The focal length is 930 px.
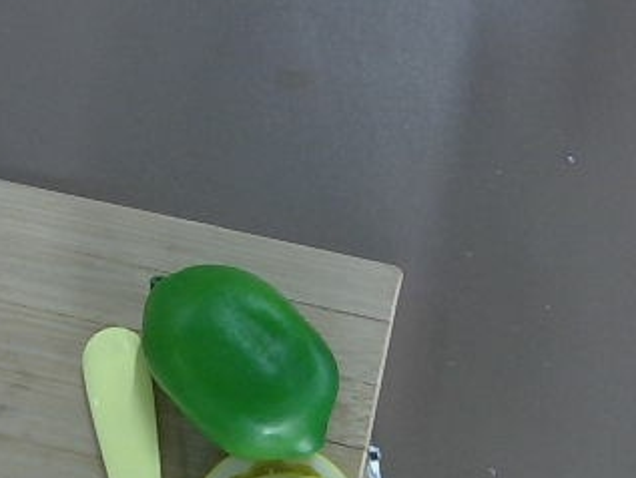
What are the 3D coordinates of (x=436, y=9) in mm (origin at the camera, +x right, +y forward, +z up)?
(45, 361, 88)

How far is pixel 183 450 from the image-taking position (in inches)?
12.21

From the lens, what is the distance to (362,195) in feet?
1.136

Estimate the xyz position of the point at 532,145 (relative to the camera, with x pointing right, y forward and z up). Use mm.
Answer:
(81, 352, 35)

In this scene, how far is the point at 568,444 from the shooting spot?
1.090 ft

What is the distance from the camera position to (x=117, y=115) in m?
0.349

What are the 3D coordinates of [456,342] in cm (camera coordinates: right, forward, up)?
(5.0, 33.8, -3.8)

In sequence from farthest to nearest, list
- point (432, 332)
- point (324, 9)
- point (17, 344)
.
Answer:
point (324, 9), point (432, 332), point (17, 344)

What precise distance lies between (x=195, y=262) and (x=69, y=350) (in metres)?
0.053

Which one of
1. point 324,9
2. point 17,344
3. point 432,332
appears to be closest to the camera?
point 17,344

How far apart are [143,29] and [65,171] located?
6.2 centimetres

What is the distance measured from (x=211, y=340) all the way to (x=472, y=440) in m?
0.112

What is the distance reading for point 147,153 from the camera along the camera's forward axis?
1.136 ft

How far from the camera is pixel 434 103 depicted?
13.94 inches

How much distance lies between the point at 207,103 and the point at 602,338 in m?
0.170

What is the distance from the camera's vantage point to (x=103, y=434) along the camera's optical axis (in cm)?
30.5

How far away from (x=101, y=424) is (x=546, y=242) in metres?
0.173

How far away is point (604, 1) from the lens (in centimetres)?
36.4

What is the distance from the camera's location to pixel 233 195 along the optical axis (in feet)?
1.130

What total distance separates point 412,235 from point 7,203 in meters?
0.146

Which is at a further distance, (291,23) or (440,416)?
(291,23)

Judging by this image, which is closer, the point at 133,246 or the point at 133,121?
the point at 133,246

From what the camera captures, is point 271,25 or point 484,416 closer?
point 484,416
